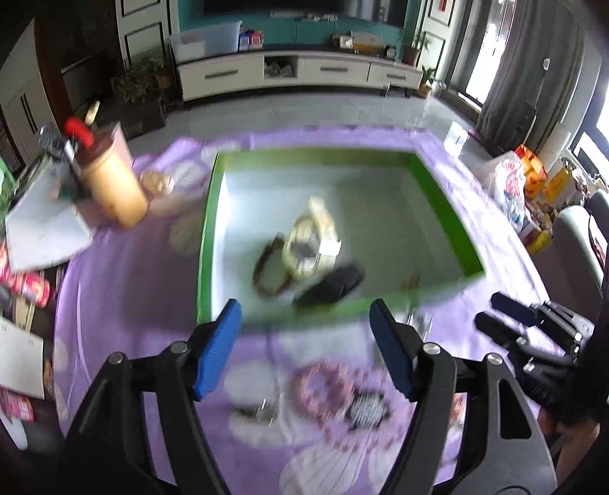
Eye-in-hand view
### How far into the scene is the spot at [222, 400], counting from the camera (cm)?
17.6cm

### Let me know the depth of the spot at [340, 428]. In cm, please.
16.9cm

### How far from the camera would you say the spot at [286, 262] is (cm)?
24.6cm

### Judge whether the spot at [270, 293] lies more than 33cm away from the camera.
Nope

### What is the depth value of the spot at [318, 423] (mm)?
172mm

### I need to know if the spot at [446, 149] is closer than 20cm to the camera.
Nope

